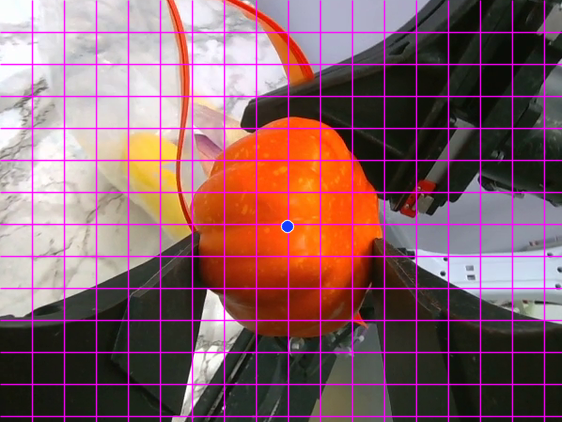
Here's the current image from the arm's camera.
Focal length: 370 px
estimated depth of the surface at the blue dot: 10.7 cm
